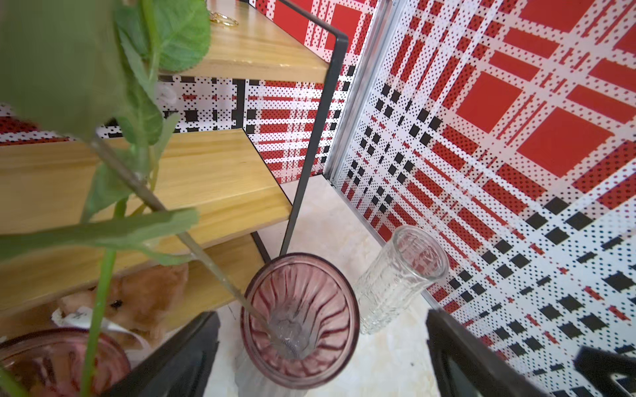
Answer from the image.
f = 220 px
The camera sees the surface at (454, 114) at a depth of 417 millimeters.
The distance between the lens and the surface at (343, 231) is 542 millimeters.
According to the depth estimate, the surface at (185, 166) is 303 millimeters from the camera.
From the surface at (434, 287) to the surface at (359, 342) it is 258 millimeters.
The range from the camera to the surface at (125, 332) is 143 millimeters.
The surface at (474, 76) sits 381 millimeters from the camera.
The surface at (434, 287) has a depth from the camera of 534 millimeters.
